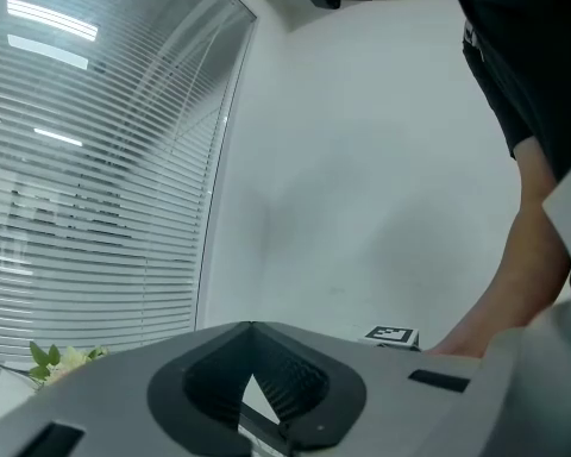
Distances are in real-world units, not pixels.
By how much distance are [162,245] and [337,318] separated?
2.059ft

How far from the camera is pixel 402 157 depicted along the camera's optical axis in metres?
0.58

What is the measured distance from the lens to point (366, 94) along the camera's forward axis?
26.49 inches

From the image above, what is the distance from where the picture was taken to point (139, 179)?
0.37 m

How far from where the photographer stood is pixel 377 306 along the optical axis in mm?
552

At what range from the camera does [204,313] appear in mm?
510

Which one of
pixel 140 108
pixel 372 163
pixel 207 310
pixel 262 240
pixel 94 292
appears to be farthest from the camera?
pixel 262 240

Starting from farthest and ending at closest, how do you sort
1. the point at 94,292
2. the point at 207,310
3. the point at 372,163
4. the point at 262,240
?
the point at 262,240, the point at 372,163, the point at 207,310, the point at 94,292

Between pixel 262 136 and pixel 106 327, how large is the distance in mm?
891

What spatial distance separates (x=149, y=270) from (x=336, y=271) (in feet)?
1.98

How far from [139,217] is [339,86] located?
0.99 meters

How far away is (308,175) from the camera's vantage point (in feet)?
2.46

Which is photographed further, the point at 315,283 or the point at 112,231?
the point at 315,283

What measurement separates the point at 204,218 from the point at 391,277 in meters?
0.65

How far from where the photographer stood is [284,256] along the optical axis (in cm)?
74.2

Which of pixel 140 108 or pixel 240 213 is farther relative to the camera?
pixel 240 213

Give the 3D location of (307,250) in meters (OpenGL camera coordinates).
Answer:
(0.087, -0.086, -0.701)

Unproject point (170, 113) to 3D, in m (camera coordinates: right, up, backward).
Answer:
(-0.340, 0.362, -0.429)

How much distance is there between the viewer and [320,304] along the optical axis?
0.64 metres

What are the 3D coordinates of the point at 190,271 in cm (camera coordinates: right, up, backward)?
(-29.6, -13.8, -50.6)

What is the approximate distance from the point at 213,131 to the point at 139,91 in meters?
0.28

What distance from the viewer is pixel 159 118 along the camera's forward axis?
0.40 meters

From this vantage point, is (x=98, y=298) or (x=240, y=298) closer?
(x=98, y=298)
